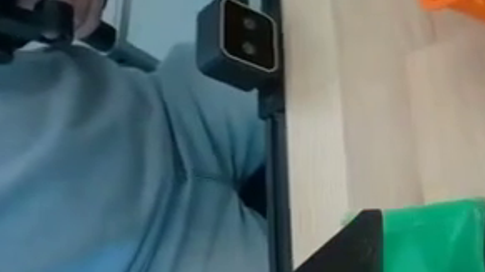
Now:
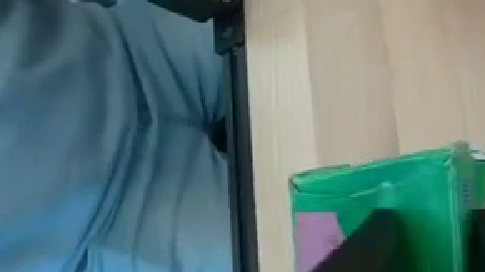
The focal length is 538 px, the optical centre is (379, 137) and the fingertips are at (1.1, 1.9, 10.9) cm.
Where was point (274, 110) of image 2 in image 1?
[310, 170]
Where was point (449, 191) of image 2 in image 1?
[474, 232]
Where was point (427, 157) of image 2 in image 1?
[450, 206]
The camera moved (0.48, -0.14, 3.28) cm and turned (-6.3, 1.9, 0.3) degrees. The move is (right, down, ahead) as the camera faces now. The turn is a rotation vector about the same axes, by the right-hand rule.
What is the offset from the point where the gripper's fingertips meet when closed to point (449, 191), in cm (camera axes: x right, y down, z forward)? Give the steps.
In image 1: (474, 232)
Lens distortion: small
Corrected for the turn = (474, 232) rotated by (6.3, -1.9, -0.3) degrees = (455, 171)
Parallax in y = 171 - 191 = -20 px
Pixels from centre = 171 - 137 = 34 px
Depth = (focal length * move down - pixels from centre * move ahead) / parallax = (538 * (-0.14) - 34 * 3.28) / (-20) = (-75.32 - 111.52) / (-20) = -186.84 / (-20) = 9.3 cm
Right of the camera = (x - centre x) * depth / focal length = (449 - 379) * 9.3 / 538 = 1.2 cm
Down from the camera = (y - centre y) * depth / focal length = (191 - 137) * 9.3 / 538 = 0.9 cm
Offset = (right, down, depth) - fingertips = (1.2, 0.9, 9.3) - (1.1, 1.9, 10.9) = (0.1, -1.0, -1.6) cm
Would the fingertips close on that exact spot? maybe
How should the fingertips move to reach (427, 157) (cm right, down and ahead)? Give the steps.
In image 1: (450, 206)
Lens distortion: small
Corrected for the turn = (450, 206) rotated by (6.3, -1.9, -0.3) degrees = (432, 146)
Parallax in y = 146 - 157 = -11 px
Pixels from centre = 146 - 137 = 9 px
Depth = (focal length * move down - pixels from centre * move ahead) / parallax = (538 * (-0.14) - 9 * 3.28) / (-11) = (-75.32 - 29.52) / (-11) = -104.84 / (-11) = 9.5 cm
Right of the camera = (x - centre x) * depth / focal length = (427 - 379) * 9.5 / 538 = 0.8 cm
Down from the camera = (y - centre y) * depth / focal length = (157 - 137) * 9.5 / 538 = 0.4 cm
Offset = (right, down, depth) - fingertips = (0.8, 0.4, 9.5) - (1.1, 1.9, 10.9) = (-0.3, -1.5, -1.4) cm
Would the fingertips close on that exact spot? no
